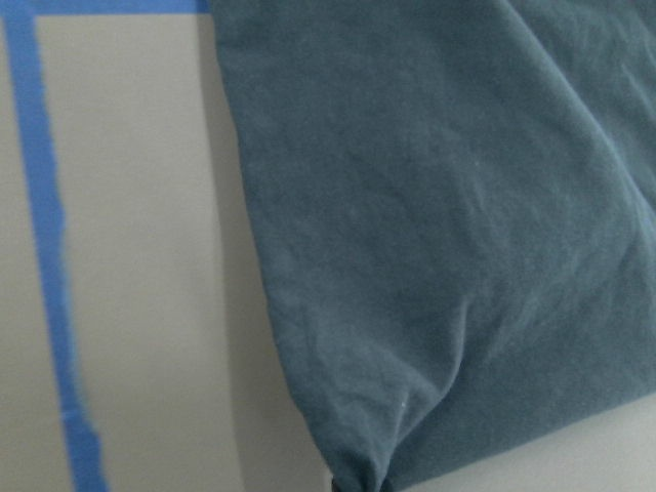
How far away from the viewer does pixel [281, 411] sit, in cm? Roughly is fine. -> Around 17 cm
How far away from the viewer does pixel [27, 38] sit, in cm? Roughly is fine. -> Around 16 cm
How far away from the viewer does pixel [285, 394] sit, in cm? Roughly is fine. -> Around 17 cm
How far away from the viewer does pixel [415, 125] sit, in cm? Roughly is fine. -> Around 19 cm
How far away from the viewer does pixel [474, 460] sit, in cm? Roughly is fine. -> Around 18 cm
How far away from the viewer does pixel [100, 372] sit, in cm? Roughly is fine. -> Around 15 cm
